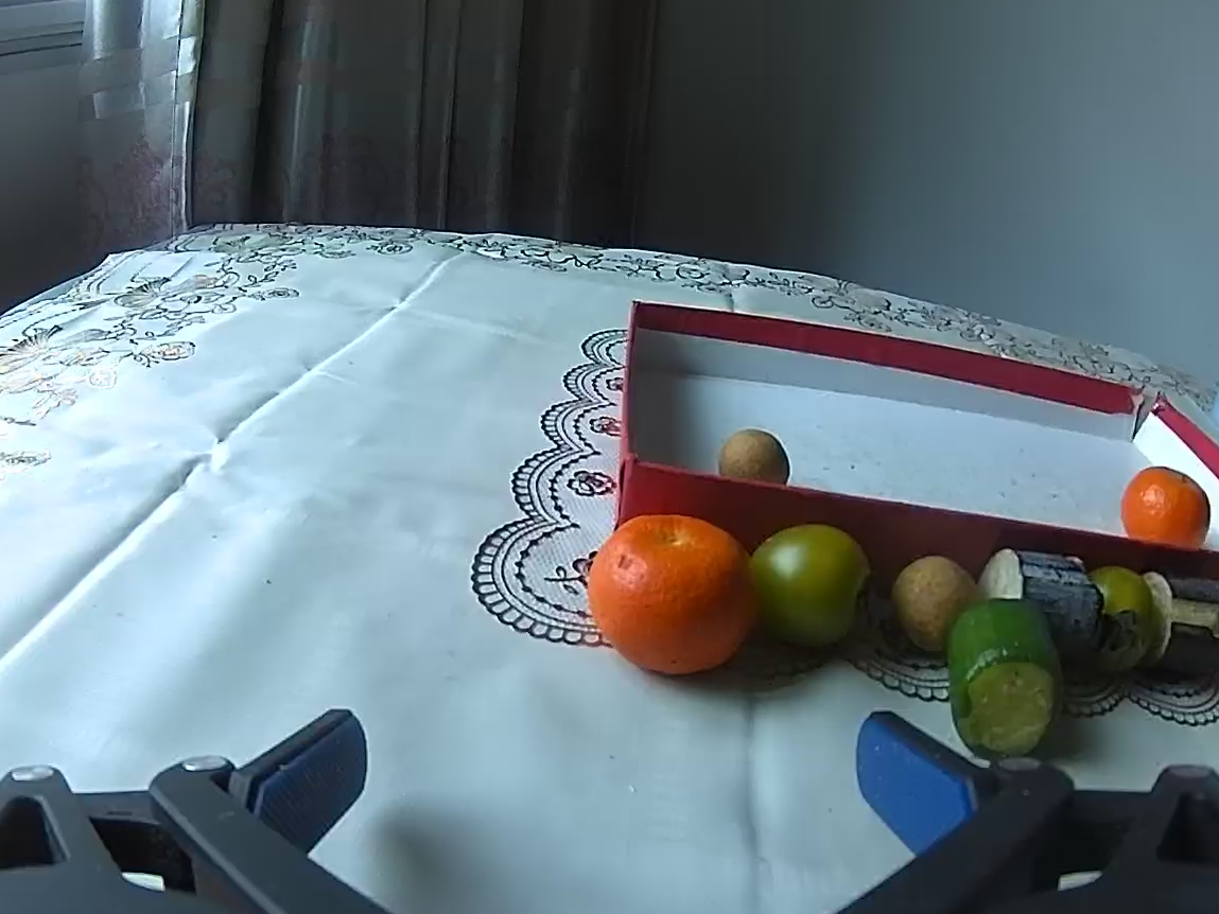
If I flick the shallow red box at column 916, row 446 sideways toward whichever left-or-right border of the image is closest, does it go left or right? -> right
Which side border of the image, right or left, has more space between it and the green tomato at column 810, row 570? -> left
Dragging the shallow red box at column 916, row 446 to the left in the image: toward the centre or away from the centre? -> toward the centre
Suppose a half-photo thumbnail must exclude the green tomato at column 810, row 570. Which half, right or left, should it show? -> left
